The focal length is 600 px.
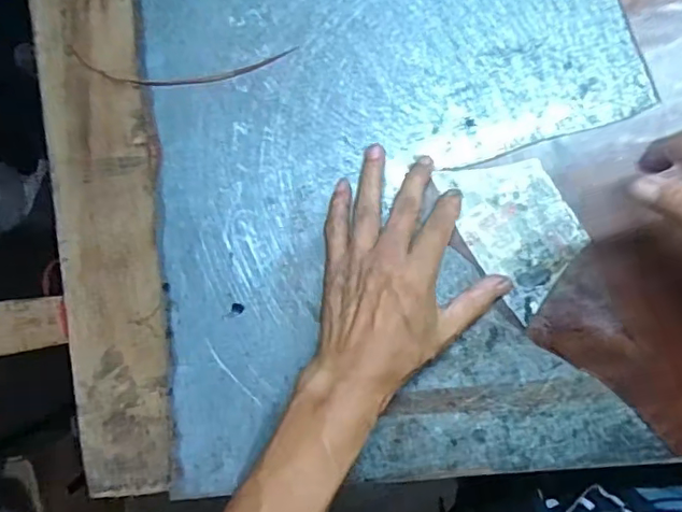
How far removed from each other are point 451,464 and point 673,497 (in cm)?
17.0

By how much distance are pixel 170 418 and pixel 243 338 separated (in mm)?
84

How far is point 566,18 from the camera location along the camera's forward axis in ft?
1.383

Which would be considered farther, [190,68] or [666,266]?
[190,68]

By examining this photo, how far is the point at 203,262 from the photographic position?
45.5 centimetres

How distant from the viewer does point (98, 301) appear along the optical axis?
0.472m

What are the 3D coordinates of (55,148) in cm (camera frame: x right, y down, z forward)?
(-23.0, -8.6, 48.1)

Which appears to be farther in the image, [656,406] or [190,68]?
[190,68]

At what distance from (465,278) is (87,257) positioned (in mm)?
294

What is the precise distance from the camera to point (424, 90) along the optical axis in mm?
439

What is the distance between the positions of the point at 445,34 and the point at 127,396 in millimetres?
364

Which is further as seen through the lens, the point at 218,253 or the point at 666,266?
the point at 218,253

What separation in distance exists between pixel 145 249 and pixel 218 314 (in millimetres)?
80

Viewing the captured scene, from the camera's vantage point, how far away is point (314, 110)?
0.451 meters

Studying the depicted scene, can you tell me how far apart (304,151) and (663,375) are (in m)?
0.295

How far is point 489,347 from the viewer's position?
0.423 meters

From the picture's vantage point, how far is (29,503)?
3.769 ft

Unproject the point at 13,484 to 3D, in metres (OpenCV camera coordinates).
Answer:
(-0.618, 0.432, 1.130)

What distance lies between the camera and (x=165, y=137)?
0.462m

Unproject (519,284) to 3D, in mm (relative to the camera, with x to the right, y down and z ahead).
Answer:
(125, 20, 420)

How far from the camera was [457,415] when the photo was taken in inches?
16.68
